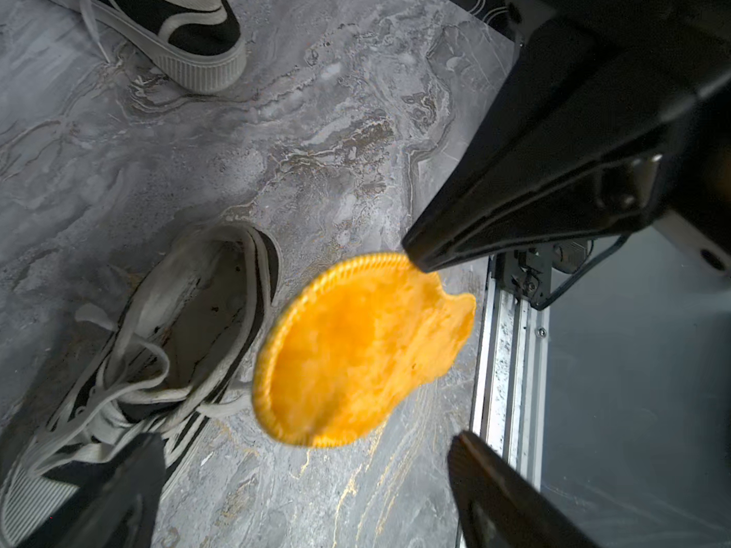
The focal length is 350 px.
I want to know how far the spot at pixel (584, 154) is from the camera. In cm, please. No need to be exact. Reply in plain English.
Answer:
It's roughly 10 centimeters from the lens.
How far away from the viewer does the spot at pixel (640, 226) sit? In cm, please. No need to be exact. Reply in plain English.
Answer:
14 centimeters or so.
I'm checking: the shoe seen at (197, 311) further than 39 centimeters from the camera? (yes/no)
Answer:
no
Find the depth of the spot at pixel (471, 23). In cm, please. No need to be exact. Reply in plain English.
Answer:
About 49 centimeters from the camera.
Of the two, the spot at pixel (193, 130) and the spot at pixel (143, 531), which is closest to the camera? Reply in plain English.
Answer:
The spot at pixel (143, 531).
